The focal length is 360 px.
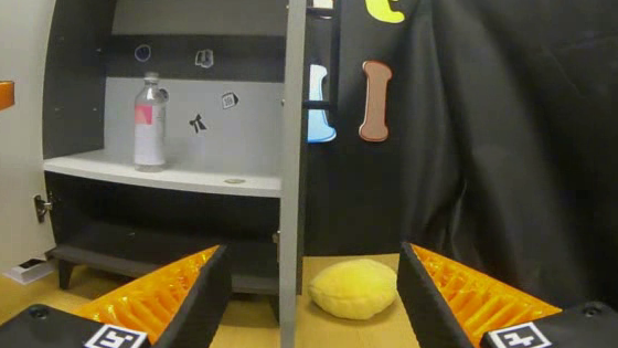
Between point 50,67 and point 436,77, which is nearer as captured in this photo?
point 50,67

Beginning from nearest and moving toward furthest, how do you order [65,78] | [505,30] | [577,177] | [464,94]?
1. [65,78]
2. [577,177]
3. [505,30]
4. [464,94]

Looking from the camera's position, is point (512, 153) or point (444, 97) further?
point (444, 97)

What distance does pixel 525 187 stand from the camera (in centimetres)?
95.5

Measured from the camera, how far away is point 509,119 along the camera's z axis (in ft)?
3.307

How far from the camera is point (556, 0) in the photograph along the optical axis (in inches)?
27.70

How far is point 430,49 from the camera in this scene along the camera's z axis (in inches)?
52.20

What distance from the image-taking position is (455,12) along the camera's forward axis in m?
1.206

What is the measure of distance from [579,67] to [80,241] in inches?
53.73

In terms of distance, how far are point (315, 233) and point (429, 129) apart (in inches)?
24.51

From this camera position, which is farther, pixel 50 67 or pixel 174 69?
pixel 174 69

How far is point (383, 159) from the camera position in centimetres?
126.9

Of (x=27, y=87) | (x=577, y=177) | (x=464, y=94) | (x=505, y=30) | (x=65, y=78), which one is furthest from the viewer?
(x=464, y=94)

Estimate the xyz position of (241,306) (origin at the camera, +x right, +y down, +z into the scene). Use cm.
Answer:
(-15.4, 36.1, 77.0)

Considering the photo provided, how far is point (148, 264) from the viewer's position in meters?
0.709

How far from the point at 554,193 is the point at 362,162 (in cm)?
66.7

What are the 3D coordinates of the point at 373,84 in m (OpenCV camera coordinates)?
(0.231, -0.353, 1.197)

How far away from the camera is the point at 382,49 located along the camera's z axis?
48.41 inches

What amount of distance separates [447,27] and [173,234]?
132.5 cm

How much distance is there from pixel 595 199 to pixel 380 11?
1.107 metres

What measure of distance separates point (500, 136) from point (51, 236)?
1.320m

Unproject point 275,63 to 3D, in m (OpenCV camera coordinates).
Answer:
(-0.085, -0.308, 0.832)

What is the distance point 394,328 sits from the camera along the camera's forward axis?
72.1 cm
